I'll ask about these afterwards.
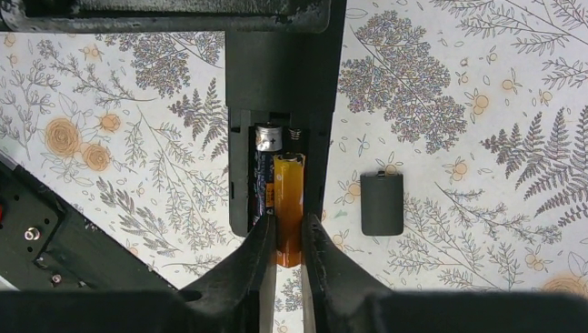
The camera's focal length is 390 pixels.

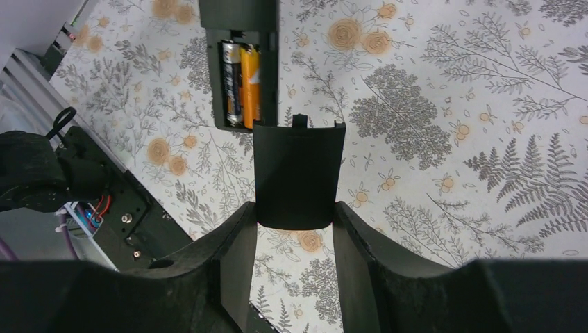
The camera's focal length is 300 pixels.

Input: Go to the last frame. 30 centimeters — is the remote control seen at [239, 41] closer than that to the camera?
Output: yes
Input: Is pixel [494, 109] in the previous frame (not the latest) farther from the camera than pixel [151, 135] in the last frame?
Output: no
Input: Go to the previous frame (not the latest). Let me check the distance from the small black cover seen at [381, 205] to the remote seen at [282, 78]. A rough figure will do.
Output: 25 centimeters
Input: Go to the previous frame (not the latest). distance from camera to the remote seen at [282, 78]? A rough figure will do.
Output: 13 centimeters
